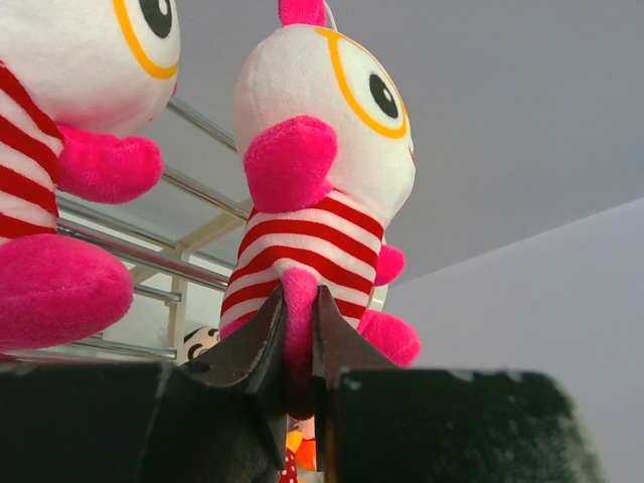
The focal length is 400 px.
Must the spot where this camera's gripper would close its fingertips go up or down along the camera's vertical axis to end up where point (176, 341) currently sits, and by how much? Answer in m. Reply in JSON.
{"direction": "down", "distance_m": 0.074}

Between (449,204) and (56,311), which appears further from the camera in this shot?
(449,204)

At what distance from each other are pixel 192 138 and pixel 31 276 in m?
0.428

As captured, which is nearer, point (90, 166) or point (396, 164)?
point (90, 166)

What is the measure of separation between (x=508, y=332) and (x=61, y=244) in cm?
88.9

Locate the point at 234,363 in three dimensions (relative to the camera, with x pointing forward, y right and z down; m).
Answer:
(0.076, -0.016, 0.023)

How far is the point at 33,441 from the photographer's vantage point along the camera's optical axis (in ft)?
0.098

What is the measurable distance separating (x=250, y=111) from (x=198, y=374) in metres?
0.118

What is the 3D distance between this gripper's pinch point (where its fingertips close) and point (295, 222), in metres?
0.026

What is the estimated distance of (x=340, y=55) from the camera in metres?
0.161

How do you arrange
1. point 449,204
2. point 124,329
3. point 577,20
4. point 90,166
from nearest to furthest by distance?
point 90,166, point 577,20, point 124,329, point 449,204

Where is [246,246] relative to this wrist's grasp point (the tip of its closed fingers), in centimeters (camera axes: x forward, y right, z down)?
(1.0, -2.5, -1.7)

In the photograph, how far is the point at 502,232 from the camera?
32.71 inches

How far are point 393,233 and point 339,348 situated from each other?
710mm

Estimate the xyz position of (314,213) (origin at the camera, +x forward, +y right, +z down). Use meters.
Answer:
(0.152, -0.002, -0.012)

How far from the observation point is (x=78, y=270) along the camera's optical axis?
4.04 inches

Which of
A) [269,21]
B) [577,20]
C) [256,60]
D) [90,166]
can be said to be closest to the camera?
[90,166]

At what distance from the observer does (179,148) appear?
1.664 feet

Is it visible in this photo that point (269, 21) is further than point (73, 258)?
Yes

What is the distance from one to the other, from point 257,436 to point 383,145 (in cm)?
13.1

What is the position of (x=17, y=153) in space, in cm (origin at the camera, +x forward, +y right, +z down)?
(11.0, -8.5, -2.6)

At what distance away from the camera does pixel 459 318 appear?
2.988 feet

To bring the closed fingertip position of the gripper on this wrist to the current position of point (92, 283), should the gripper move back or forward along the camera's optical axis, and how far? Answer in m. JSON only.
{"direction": "back", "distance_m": 0.046}

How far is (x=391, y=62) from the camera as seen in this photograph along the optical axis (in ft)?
1.406

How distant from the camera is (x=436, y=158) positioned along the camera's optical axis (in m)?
0.586

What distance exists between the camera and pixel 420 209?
0.712 metres

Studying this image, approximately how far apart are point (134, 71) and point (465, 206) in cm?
67.0
